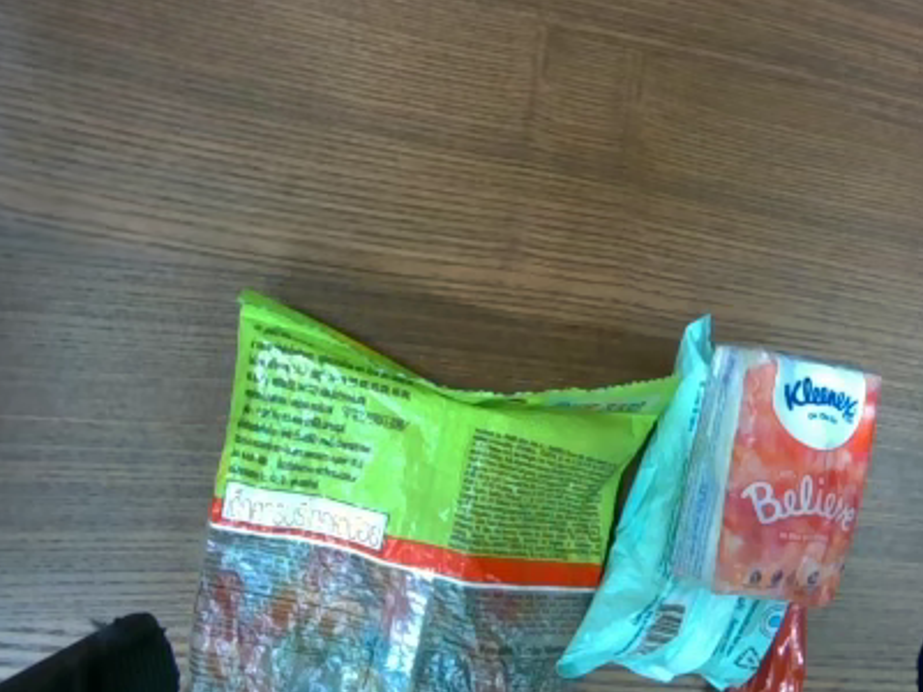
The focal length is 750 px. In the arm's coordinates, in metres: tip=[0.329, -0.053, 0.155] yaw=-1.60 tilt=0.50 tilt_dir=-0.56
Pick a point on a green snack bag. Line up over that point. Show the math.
Green snack bag: at (414, 501)
Spot straight below the gripper: (428, 483)
Error right in the image ≈ -0.004 m
Error up in the image ≈ -0.006 m
Image right, in the arm's axes = (cos(yaw), sin(yaw)) = (cos(-1.60), sin(-1.60)) = (-0.029, -1.000)
Image up, in the arm's axes = (-sin(yaw), cos(yaw)) = (1.000, -0.029)
Move = error right · image right + error up · image up = -0.004 · (-0.029, -1.000) + (-0.006) · (1.000, -0.029) = (-0.006, 0.004) m
Target = tip + move = (0.329, -0.053) + (-0.006, 0.004) = (0.323, -0.049) m
Length of the move = √((-0.006)² + 0.004²) = 0.007 m
Lined up before moving (within 0.02 m)? 0.007 < 0.02, so yes
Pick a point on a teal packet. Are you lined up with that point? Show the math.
Teal packet: at (665, 628)
Spot straight below the gripper: (428, 483)
Error right in the image ≈ 0.077 m
Error up in the image ≈ -0.050 m
Image right, in the arm's axes = (cos(yaw), sin(yaw)) = (cos(-1.60), sin(-1.60)) = (-0.029, -1.000)
Image up, in the arm's axes = (-sin(yaw), cos(yaw)) = (1.000, -0.029)
Move = error right · image right + error up · image up = 0.077 · (-0.029, -1.000) + (-0.050) · (1.000, -0.029) = (-0.052, -0.076) m
Target = tip + move = (0.329, -0.053) + (-0.052, -0.076) = (0.277, -0.129) m
Length of the move = √((-0.052)² + (-0.076)²) = 0.092 m
Lined up (within 0.02 m)? 0.092 ≥ 0.02, so no
